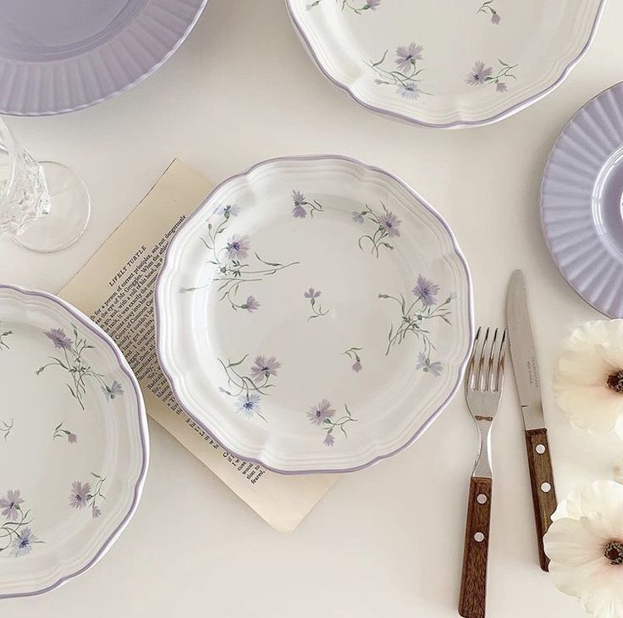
**Question:** To pick up the aged paper page, how wide is it across?
**Answer:** 5.2 inches

**Question:** Is the lavender rimmed plate at pixel (315,316)'s width under 20 inches?
**Answer:** Yes

**Question:** What is the distance between the camera and the lavender rimmed plate at pixel (315,316)?
**Answer:** 31.8 inches

